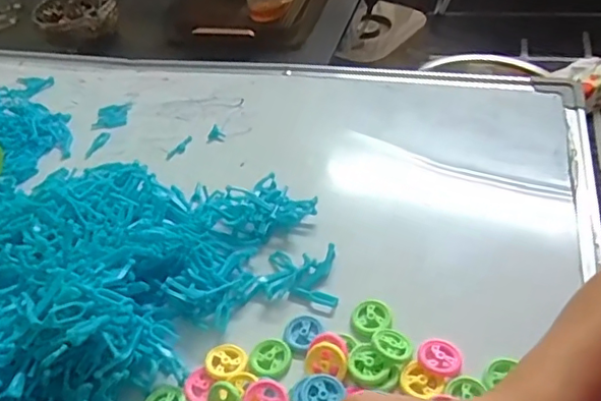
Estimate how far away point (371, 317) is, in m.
0.423
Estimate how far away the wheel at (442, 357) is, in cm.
39.9
